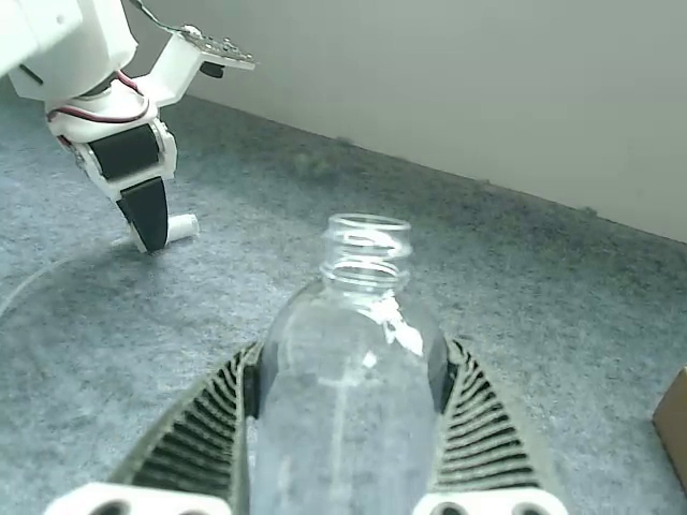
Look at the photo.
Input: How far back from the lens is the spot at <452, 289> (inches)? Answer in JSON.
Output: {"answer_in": 13.2}
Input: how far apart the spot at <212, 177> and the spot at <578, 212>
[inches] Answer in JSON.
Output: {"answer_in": 12.9}
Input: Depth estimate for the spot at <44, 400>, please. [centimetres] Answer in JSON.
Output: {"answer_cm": 23.3}
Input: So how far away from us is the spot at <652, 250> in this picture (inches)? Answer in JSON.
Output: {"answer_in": 15.6}
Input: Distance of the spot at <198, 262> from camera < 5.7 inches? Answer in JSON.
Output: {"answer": false}
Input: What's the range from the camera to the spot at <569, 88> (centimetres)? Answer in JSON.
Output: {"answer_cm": 40.0}
